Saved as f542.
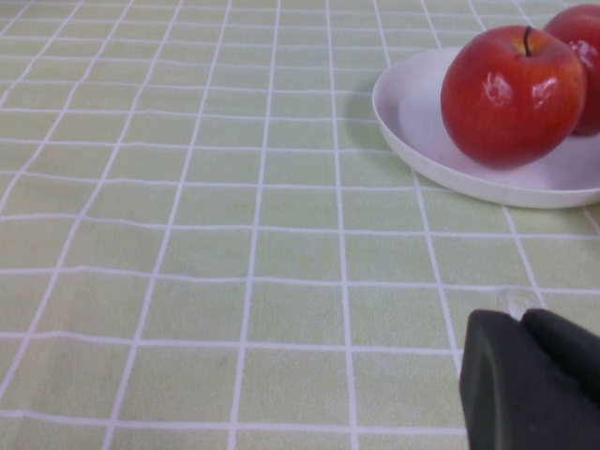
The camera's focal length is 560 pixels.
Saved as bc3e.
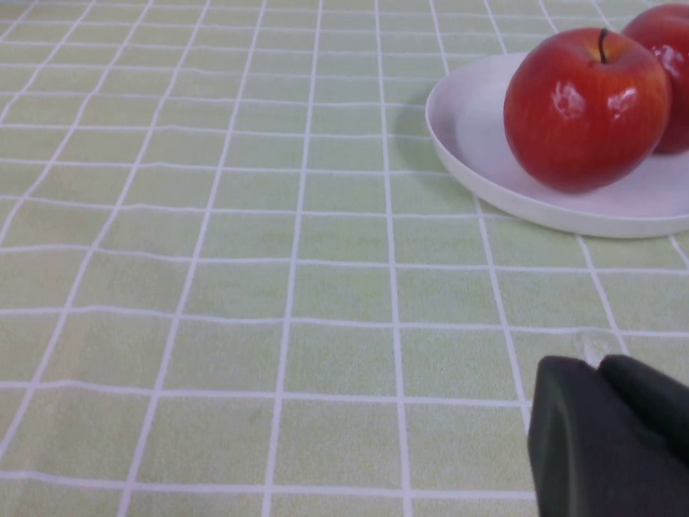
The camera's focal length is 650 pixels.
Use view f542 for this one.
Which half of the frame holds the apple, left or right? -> right
